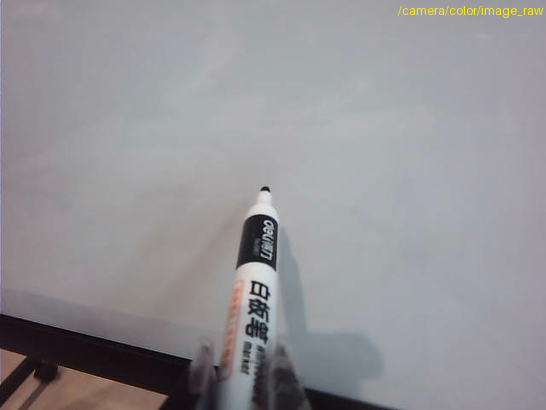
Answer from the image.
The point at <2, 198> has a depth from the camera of 37.7 cm.
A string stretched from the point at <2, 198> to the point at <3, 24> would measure 18.8 cm.
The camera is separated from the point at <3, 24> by 40.6 cm.
